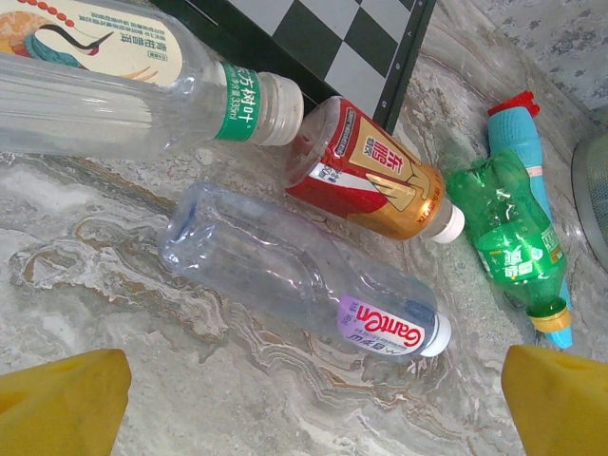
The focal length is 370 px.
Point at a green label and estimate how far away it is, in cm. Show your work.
Pixel: (243, 97)
Edge pixels: (236, 141), (242, 69)
Size in pixels = sqrt((242 - 236)^2 + (141 - 69)^2) = 72 px
Actual size ≈ 3.7 cm
Depth = focal length * actual size / size in pixels = 370 * 3.7 / 72 = 19.0 cm
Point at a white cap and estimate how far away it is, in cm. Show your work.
Pixel: (442, 334)
Edge pixels: (430, 356), (446, 318)
Size in pixels = sqrt((446 - 430)^2 + (356 - 318)^2) = 41 px
Actual size ≈ 2.7 cm
Depth = focal length * actual size / size in pixels = 370 * 2.7 / 41 = 24.4 cm
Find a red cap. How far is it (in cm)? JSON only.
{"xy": [516, 102], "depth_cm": 39.6}
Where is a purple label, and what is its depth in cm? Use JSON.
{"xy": [372, 328], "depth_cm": 19.9}
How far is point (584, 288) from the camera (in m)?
0.436
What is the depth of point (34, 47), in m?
0.131
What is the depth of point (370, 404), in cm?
24.6
